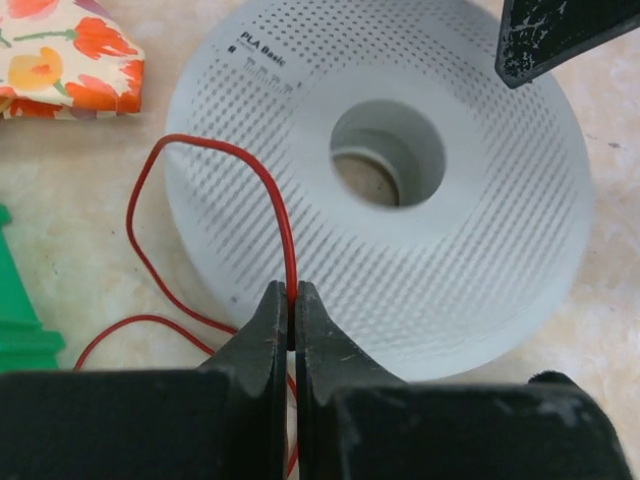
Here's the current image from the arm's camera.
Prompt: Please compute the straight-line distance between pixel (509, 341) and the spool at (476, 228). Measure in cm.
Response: 5.0 cm.

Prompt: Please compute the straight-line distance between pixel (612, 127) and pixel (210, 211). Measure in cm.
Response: 27.1 cm.

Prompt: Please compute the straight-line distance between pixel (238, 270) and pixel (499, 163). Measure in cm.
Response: 13.0 cm.

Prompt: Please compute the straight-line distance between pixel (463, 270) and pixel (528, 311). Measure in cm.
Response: 3.3 cm.

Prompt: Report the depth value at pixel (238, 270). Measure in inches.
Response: 6.9 in.

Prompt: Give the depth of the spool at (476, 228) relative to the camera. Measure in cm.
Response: 20.0 cm.

